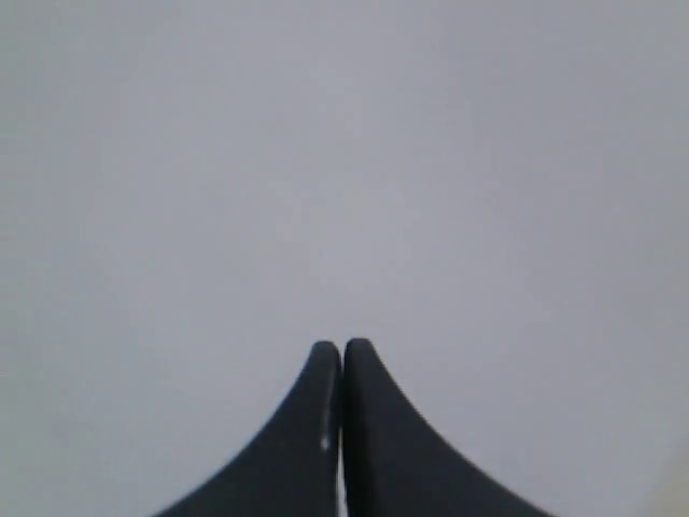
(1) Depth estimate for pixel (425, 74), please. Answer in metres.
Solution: 0.426
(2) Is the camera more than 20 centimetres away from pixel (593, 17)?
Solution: Yes.
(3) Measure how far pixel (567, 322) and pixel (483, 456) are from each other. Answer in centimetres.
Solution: 12.5
